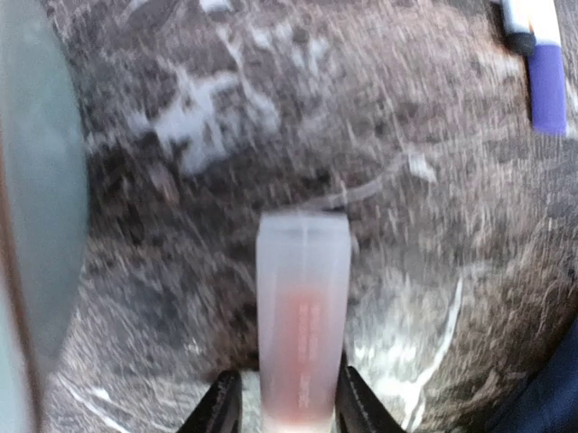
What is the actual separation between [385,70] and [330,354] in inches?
3.12

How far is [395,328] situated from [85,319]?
0.345 feet

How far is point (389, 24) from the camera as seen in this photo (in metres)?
0.073

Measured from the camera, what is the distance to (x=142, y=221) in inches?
3.28

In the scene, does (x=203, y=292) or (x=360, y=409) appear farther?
(x=203, y=292)

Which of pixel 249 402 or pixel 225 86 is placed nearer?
pixel 225 86

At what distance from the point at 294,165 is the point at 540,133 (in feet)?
0.286

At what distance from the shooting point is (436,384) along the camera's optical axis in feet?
0.318

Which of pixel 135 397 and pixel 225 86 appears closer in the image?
pixel 225 86

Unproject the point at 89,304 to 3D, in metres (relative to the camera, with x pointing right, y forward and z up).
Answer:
(-0.065, 0.089, -0.029)

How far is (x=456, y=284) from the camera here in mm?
88

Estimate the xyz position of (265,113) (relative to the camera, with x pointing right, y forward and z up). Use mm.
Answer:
(-4, 78, 27)

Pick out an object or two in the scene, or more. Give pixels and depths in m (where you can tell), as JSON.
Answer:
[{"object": "purple cap", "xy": [541, 54]}, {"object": "pink core", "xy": [303, 325], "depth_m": 0.078}]

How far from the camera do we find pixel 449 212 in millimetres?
84

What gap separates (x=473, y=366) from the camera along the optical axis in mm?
96

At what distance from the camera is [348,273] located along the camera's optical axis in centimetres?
7.8

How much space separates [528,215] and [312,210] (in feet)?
0.254

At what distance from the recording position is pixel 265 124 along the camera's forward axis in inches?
3.09
